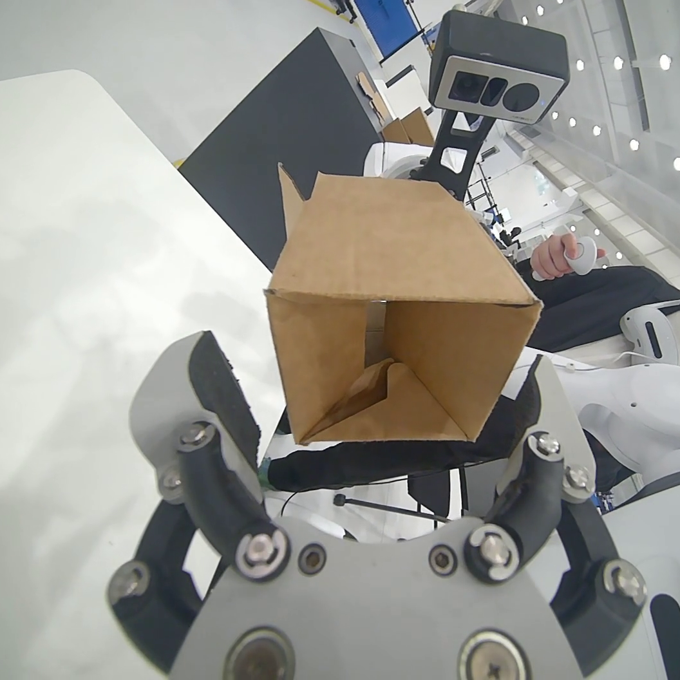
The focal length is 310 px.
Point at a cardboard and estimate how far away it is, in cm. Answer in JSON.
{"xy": [432, 296], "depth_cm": 8.7}
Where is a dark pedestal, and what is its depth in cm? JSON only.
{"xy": [309, 119], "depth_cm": 85.4}
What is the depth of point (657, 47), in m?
3.311
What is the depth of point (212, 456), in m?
0.069
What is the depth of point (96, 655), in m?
0.256
